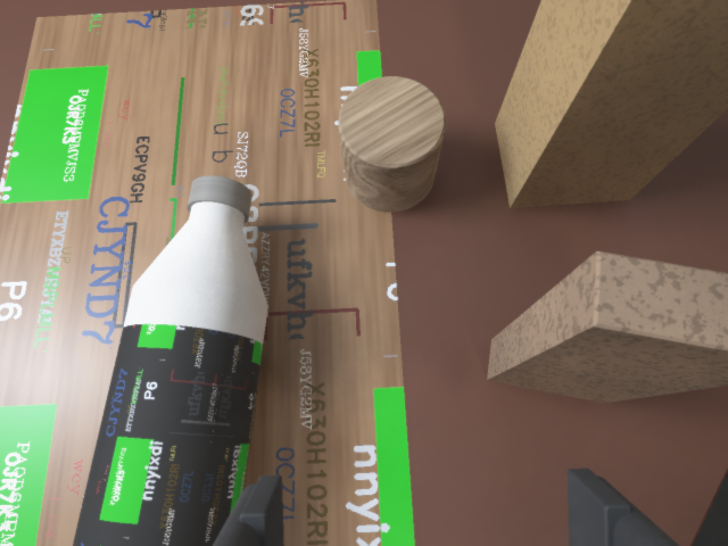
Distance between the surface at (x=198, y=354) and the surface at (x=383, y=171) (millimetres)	117
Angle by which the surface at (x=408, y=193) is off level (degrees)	90
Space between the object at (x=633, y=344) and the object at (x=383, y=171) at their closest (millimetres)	85
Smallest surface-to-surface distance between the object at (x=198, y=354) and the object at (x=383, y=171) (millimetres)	51
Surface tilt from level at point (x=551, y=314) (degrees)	90
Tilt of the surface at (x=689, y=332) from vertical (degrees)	90
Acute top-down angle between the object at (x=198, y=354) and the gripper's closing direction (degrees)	85
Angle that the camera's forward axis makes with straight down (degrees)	19
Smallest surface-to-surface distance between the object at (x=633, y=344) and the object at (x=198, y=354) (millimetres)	109
